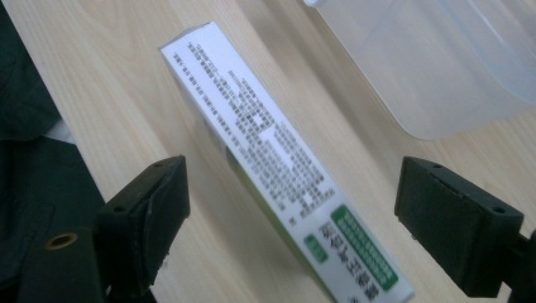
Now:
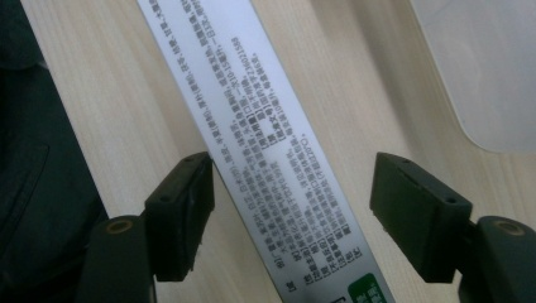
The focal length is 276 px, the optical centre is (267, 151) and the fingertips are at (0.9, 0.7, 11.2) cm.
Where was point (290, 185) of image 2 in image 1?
[279, 153]
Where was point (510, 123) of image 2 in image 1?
[431, 114]
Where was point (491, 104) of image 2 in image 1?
[415, 104]
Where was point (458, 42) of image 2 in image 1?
[381, 65]
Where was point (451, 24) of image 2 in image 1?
[373, 54]
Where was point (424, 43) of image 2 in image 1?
[358, 70]
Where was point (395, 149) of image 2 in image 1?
[355, 150]
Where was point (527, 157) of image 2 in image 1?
[455, 140]
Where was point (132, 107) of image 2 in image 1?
[141, 150]
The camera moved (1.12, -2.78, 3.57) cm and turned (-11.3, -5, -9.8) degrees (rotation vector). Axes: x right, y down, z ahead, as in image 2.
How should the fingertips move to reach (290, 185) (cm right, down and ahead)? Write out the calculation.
In image 1: (279, 153)
Lens distortion: small
Corrected for the turn = (279, 153) rotated by (11.3, 5, 9.8) degrees = (308, 102)
Parallax in y = 102 − 185 = -83 px
Pixels from centre = 102 − 151 = -49 px
Depth = (focal length × move down − pixels from centre × move ahead) / parallax = (276 × (-2.78) − (-49) × 3.57) / (-83) = (-767.28 − (-174.93)) / (-83) = -592.35 / (-83) = 7.1 cm
Right of the camera = (x − centre x) × depth / focal length = (290 − 267) × 7.1 / 276 = 0.6 cm
Down from the camera = (y − centre y) × depth / focal length = (185 − 151) × 7.1 / 276 = 0.9 cm
Offset = (right, down, depth) − fingertips = (0.6, 0.9, 7.1) − (0.9, 0.7, 11.2) = (-0.3, 0.2, -4.1) cm
Would closing now pinch that exact spot? maybe
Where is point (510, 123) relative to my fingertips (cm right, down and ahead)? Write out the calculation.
In image 1: (431, 114)
Lens distortion: small
Corrected for the turn = (431, 114) rotated by (11.3, 5, 9.8) degrees = (482, 87)
Parallax in y = 87 − 123 = -36 px
Pixels from centre = 87 − 151 = -64 px
Depth = (focal length × move down − pixels from centre × move ahead) / parallax = (276 × (-2.78) − (-64) × 3.57) / (-36) = (-767.28 − (-228.48)) / (-36) = -538.8 / (-36) = 15.0 cm
Right of the camera = (x − centre x) × depth / focal length = (510 − 267) × 15.0 / 276 = 13.2 cm
Down from the camera = (y − centre y) × depth / focal length = (123 − 151) × 15.0 / 276 = -1.5 cm
Offset = (right, down, depth) − fingertips = (13.2, -1.5, 15.0) − (0.9, 0.7, 11.2) = (12.3, -2.2, 3.8) cm
Would closing now pinch that exact spot? no
